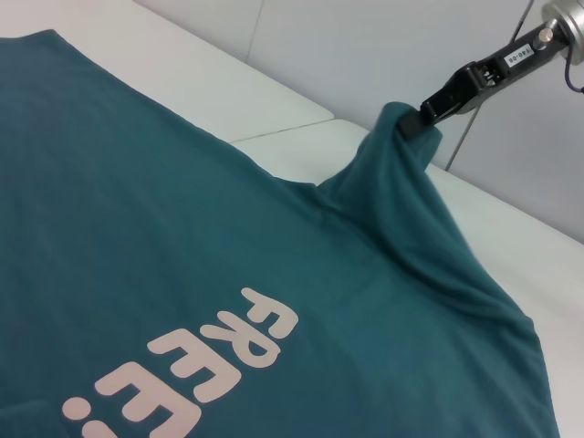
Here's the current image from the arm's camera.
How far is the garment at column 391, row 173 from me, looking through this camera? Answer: 0.507 m
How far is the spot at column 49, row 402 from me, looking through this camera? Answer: 0.272 m
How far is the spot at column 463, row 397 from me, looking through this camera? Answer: 0.378 m
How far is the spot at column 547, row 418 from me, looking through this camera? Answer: 0.385 m
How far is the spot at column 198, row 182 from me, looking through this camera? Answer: 0.513 m
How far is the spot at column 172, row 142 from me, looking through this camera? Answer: 0.564 m
